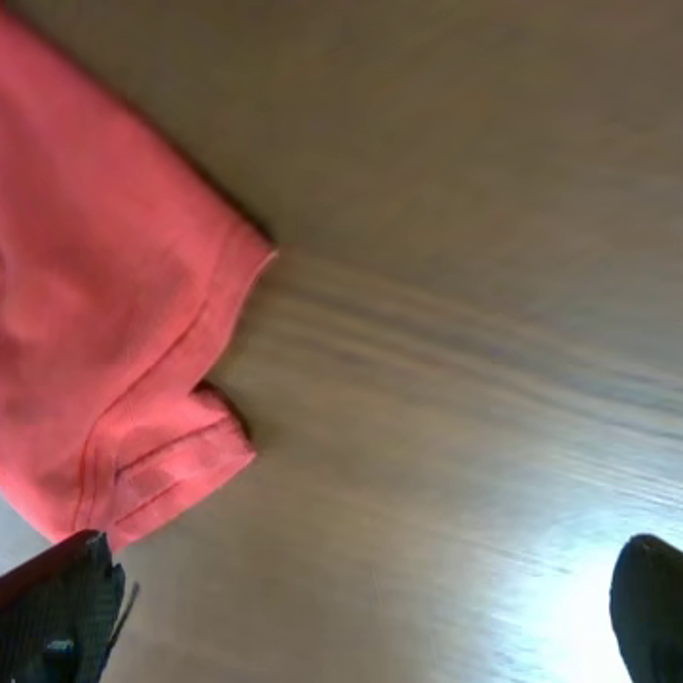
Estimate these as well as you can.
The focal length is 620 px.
The red cloth at (14, 264): still ahead of the fingertips after they advance 380 millimeters in the direction they face? Answer yes or no.
no

The red cloth at (14, 264), relative to the gripper: left side or right side?
Left, as far as I can tell.

